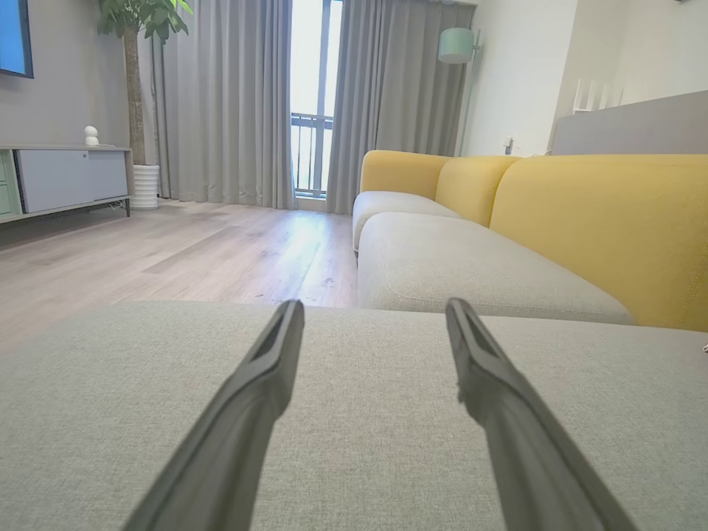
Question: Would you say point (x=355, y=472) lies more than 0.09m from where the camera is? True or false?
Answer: True.

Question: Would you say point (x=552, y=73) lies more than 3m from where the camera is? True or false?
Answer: False.

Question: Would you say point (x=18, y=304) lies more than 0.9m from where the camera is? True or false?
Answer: True.

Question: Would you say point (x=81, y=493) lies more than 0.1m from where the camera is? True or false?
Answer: True.

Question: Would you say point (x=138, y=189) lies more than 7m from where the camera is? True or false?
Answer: False.

